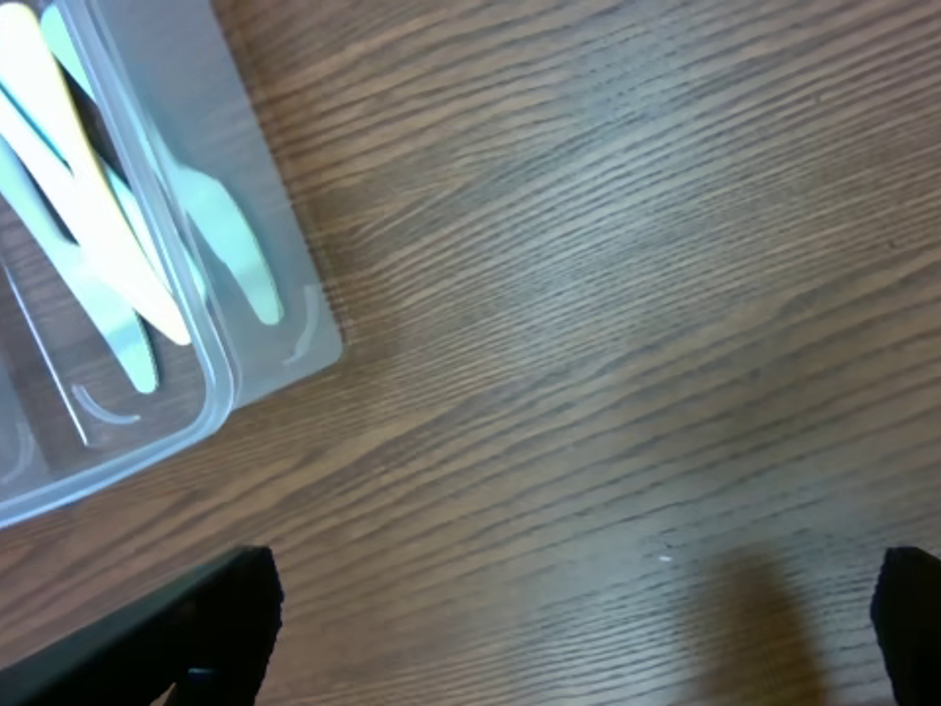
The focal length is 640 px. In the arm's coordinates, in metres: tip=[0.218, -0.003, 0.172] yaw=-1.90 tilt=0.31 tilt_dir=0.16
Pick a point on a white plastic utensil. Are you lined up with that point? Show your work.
White plastic utensil: at (204, 197)
Spot straight below the gripper: (633, 366)
Error right in the picture ≈ -0.204 m
Error up in the picture ≈ 0.073 m
Picture right, in the arm's axes = (cos(yaw), sin(yaw)) = (cos(-1.90), sin(-1.90)) = (-0.323, -0.946)
Picture up, in the arm's axes = (-sin(yaw), cos(yaw)) = (0.946, -0.323)
Move = error right × picture right + error up × picture up = -0.204 × (-0.323, -0.946) + 0.073 × (0.946, -0.323) = (0.135, 0.169) m
New position = tip + move = (0.218, -0.003) + (0.135, 0.169) = (0.353, 0.166) m
Length of the move = √(0.135² + 0.169²) = 0.216 m
Lined up (within 0.02 m)? 0.216 ≥ 0.02, so no
